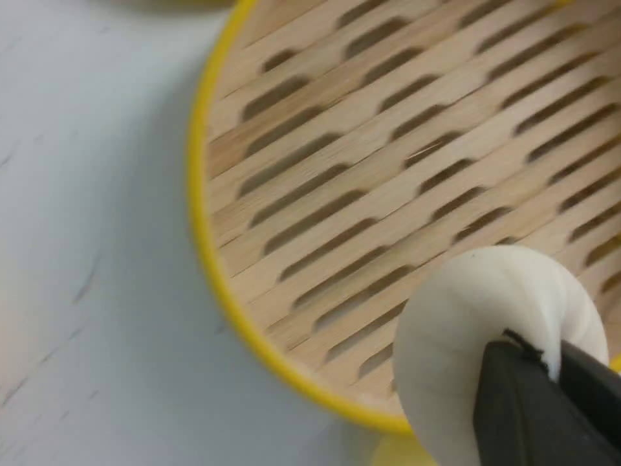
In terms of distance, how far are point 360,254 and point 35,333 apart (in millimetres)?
161

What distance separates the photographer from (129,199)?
28.7cm

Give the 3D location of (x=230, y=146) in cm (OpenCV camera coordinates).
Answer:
(-3.5, -3.7, 25.3)

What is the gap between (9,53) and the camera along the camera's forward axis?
28.7 centimetres

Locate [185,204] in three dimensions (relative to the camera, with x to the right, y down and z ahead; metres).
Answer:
(-0.062, -0.014, 0.288)

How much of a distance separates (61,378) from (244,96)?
161mm

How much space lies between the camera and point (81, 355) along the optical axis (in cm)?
28.1

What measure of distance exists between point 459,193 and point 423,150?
0.084 feet

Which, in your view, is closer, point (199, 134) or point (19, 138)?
point (199, 134)

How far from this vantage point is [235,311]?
0.736 feet

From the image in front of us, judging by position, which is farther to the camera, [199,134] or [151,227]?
[151,227]

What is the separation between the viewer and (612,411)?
91 millimetres

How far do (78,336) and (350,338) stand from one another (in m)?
0.132

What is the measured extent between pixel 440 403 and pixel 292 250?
146 millimetres

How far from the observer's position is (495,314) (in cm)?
11.1

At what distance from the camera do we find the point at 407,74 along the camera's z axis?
266mm

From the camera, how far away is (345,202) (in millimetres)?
263

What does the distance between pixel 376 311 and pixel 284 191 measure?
0.220 ft

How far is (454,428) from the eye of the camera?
119 mm

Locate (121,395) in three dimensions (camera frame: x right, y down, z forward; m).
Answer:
(-0.091, 0.079, 0.281)
